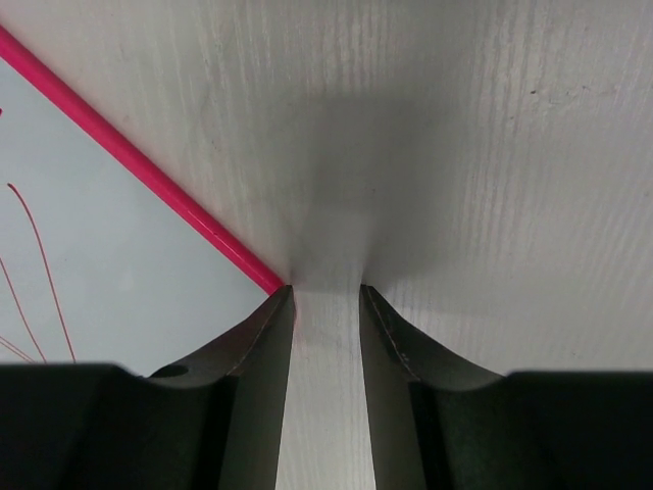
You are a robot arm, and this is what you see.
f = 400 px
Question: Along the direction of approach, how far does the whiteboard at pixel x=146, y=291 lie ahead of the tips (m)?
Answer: Close to 0.013 m.

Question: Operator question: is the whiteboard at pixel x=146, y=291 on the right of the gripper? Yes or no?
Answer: No

